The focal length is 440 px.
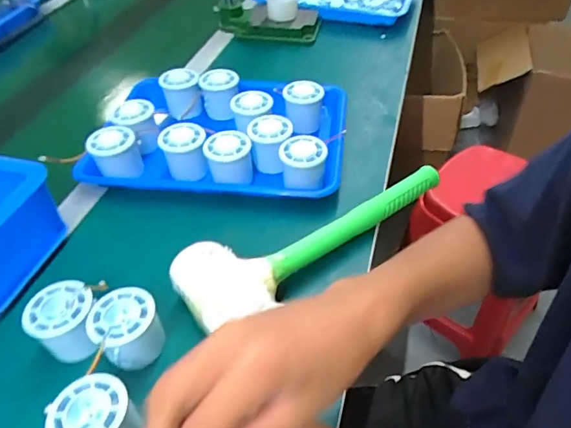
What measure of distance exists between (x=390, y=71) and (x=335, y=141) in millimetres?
278

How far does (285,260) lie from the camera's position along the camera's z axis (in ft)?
1.43

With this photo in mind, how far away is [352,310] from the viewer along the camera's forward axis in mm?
271

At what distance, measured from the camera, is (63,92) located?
1.07 meters

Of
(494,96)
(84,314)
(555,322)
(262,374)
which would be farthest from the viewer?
(494,96)

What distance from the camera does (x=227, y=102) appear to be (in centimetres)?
65.2

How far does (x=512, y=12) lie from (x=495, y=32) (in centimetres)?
8.8

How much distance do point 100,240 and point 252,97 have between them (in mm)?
275

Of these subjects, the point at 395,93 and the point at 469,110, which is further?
the point at 469,110

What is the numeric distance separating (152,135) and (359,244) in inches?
12.31

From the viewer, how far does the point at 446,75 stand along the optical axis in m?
1.54

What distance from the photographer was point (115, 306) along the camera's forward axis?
1.314 feet

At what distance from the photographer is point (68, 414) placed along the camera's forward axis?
0.33 m

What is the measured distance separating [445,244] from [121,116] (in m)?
0.44

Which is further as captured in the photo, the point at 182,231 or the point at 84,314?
the point at 182,231

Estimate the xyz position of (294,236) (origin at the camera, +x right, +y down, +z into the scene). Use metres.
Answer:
(0.013, 0.030, 0.581)

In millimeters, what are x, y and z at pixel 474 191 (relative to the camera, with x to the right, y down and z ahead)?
(453, -55, 1034)

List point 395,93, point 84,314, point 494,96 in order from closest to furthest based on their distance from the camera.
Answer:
1. point 84,314
2. point 395,93
3. point 494,96

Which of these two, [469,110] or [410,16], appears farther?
[469,110]

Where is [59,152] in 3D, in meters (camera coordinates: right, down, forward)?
(-0.612, -0.165, 1.235)

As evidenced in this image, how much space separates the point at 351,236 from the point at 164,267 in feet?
0.84

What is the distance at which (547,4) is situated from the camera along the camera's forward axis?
4.738ft

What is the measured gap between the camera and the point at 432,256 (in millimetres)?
349
